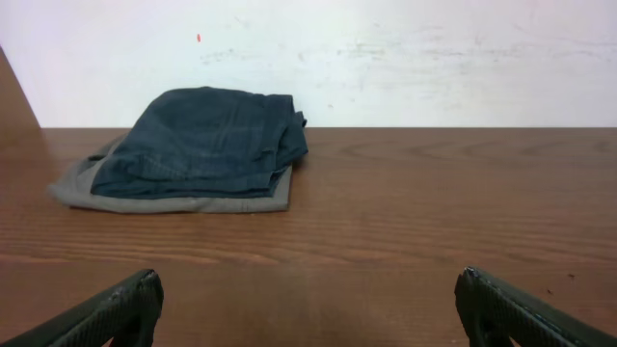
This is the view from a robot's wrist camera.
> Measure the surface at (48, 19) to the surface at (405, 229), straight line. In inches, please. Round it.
I'd say 26 inches.
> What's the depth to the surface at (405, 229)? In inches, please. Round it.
Estimated at 14 inches.
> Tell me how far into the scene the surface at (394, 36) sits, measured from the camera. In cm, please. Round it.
Roughly 52 centimeters.
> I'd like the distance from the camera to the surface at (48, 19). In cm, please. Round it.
About 53 centimeters from the camera.
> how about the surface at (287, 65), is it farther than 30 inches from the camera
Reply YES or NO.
NO
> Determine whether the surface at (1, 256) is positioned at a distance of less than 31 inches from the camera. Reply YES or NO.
YES
